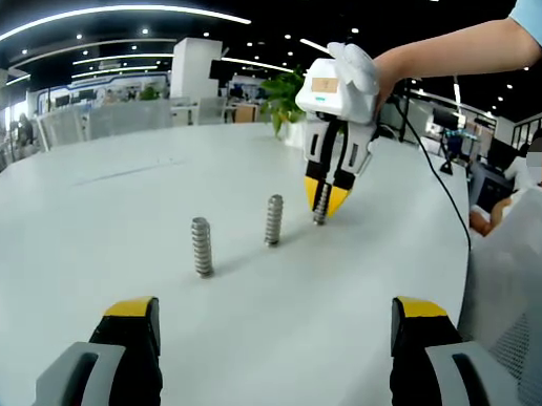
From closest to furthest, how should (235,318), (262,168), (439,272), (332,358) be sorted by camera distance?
(332,358) → (235,318) → (439,272) → (262,168)

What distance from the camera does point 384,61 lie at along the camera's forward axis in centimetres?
20.3

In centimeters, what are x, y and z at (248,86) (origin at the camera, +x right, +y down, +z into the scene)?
(-59.4, -308.5, 530.0)

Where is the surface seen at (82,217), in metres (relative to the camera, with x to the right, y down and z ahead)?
(-0.280, 0.021, 0.241)

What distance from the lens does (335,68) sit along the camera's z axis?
0.167 metres

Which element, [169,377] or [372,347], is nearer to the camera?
[169,377]

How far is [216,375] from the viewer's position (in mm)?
110

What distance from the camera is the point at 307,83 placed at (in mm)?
188

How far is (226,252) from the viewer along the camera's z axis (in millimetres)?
228

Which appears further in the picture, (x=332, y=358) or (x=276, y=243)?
(x=276, y=243)

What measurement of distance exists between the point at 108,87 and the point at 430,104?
8135 millimetres

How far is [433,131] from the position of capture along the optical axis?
4.084 m

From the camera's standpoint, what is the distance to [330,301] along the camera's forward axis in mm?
178

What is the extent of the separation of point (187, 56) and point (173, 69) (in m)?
0.526

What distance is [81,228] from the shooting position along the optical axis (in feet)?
0.725

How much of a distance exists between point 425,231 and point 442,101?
6161mm

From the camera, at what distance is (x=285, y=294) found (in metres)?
0.184

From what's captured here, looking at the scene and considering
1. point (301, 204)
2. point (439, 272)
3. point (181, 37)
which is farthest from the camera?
point (181, 37)

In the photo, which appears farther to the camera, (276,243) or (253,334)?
(276,243)

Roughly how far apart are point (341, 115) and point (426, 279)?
0.205 meters

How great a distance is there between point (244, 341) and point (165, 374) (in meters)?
0.063

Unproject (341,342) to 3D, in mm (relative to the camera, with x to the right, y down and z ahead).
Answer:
(54, 106, 139)

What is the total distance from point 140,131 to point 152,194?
79.0 cm
